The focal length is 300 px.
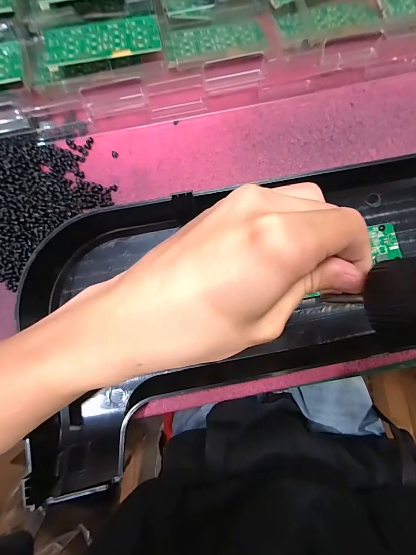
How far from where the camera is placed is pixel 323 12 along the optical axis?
0.935 feet

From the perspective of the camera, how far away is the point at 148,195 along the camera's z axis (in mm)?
259

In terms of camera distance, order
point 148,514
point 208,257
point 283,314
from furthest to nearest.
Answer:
point 148,514
point 283,314
point 208,257

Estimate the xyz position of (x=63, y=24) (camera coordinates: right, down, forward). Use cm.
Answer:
(-12.5, -21.7, 25.9)

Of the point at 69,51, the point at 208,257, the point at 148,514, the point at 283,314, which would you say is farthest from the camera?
the point at 148,514

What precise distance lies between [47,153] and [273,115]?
0.667ft

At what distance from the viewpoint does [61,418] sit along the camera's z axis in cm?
22.7

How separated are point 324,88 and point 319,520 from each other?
394 millimetres

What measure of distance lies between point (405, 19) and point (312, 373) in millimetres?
324

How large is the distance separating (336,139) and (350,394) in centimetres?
30.8

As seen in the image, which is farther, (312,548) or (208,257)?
(312,548)

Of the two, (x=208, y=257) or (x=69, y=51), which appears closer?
(x=208, y=257)

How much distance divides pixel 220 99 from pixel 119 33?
10.0cm

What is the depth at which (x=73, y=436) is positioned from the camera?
226mm

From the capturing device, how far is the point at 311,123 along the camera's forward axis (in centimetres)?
27.4

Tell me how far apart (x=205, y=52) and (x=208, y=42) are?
1.4 centimetres

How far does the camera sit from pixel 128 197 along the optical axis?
261 mm

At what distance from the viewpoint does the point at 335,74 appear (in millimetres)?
276

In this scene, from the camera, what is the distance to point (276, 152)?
0.269 m

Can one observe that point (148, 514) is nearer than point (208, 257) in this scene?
No

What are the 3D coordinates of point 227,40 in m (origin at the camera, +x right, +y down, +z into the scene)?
(0.018, -0.216, 0.275)

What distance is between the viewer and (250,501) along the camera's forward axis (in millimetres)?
292

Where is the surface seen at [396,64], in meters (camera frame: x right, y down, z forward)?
(0.174, -0.197, 0.279)
